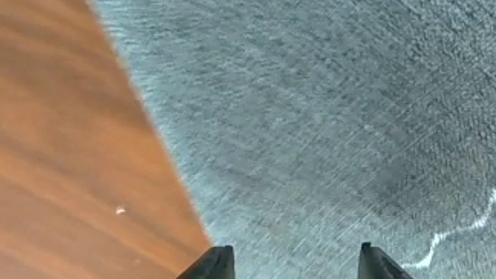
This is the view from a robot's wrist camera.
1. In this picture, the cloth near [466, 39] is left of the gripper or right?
It's right for the cloth.
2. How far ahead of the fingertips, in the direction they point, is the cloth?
Roughly 1.8 cm ahead of the tips.
